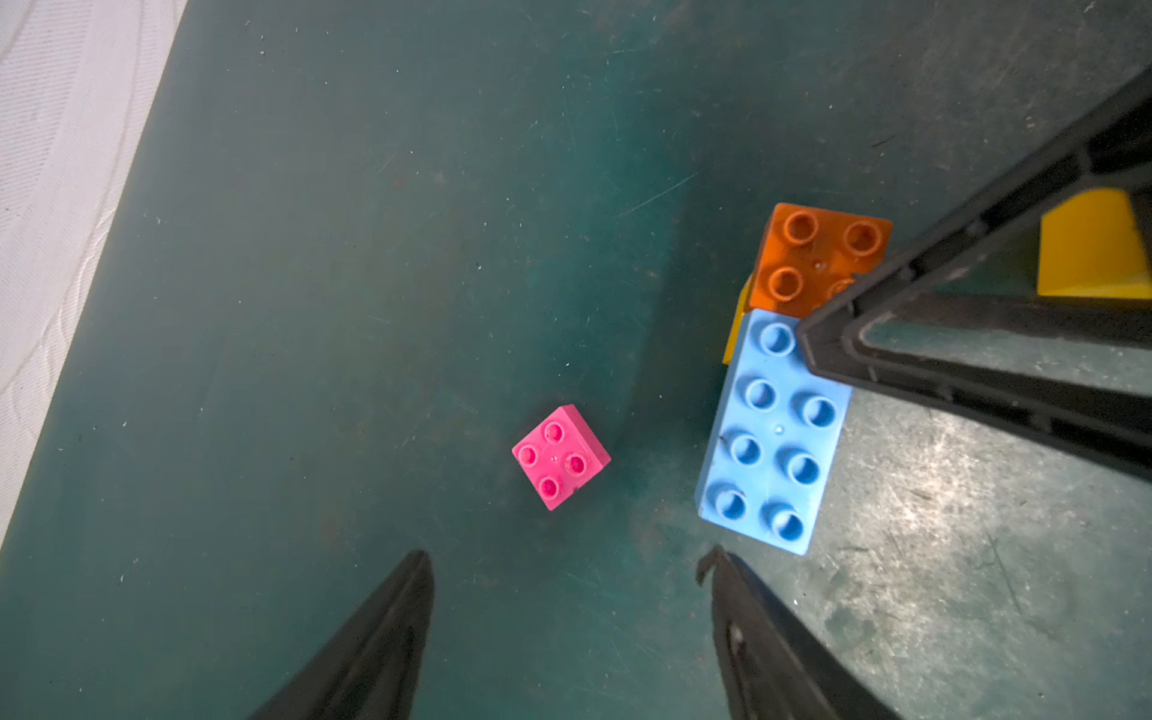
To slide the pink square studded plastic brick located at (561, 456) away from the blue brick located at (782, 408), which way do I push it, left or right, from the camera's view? left
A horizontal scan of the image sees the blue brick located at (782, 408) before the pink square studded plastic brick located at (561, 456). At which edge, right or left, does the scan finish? left
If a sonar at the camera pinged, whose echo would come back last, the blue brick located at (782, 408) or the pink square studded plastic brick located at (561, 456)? the pink square studded plastic brick
